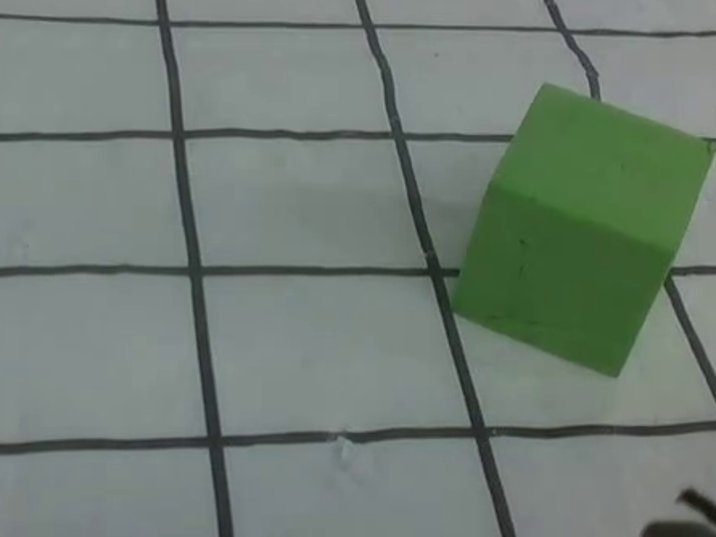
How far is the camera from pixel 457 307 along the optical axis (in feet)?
0.904

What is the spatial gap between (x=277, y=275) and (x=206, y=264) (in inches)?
0.54

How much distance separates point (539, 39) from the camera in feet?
1.121

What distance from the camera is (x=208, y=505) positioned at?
237 millimetres

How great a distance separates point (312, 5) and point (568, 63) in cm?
6.0

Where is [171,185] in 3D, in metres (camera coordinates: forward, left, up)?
(0.287, 0.037, 0.017)

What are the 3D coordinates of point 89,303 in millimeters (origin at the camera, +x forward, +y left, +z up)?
(262, 49, -6)

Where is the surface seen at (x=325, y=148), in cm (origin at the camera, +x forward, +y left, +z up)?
(30.2, 0.7, 2.5)

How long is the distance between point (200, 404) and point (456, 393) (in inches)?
1.83

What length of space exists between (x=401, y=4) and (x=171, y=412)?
13.5cm

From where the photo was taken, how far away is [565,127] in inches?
10.58

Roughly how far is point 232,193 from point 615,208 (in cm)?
7.7

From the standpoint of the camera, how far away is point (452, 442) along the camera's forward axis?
25.5 centimetres

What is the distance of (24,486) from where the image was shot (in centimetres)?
23.3

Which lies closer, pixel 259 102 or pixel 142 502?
pixel 142 502

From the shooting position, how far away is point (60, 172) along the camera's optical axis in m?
0.284

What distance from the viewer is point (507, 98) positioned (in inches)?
12.77

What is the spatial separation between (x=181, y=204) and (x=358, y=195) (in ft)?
0.120

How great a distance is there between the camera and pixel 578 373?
272mm
